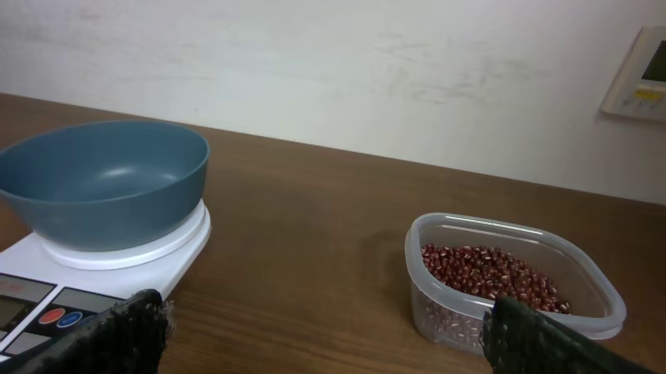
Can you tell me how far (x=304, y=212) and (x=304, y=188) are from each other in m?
0.062

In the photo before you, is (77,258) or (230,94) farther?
(230,94)

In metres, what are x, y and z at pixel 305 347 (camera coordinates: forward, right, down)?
(0.273, -0.020, 0.131)

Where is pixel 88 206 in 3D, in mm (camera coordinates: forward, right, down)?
(239, -172, 14)

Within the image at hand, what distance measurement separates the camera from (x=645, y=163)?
1.816 feet

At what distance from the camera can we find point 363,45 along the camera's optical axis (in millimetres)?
543

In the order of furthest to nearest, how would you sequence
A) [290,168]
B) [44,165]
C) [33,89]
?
[33,89]
[290,168]
[44,165]

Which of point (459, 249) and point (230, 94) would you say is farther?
point (230, 94)

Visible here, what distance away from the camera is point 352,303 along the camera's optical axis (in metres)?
0.317

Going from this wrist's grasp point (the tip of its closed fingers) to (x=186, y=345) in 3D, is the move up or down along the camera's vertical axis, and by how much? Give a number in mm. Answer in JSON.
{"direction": "down", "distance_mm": 90}

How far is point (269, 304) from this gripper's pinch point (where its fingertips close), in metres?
0.229

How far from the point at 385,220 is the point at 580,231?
285mm

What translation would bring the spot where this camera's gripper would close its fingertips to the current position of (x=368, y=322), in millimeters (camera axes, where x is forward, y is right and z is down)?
(206, 35, 87)

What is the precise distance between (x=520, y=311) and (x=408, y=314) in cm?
25.0

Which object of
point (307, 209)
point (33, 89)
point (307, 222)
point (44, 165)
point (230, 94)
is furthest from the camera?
point (33, 89)

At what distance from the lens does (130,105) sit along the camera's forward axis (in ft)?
2.182

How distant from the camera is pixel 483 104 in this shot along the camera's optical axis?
55.4cm

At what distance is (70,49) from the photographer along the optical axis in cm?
63.1

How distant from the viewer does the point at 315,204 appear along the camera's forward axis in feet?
1.513

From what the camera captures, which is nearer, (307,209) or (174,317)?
(174,317)

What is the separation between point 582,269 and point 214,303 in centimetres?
32.3

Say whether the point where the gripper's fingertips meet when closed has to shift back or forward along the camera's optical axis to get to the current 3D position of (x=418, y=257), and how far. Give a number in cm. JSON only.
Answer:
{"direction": "forward", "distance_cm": 18.0}

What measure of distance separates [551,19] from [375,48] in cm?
25.5

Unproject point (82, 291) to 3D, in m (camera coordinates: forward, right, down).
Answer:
(0.269, -0.199, 0.084)

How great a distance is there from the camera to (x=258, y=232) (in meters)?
0.395

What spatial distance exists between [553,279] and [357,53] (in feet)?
1.377

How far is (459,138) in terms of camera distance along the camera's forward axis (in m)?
0.587
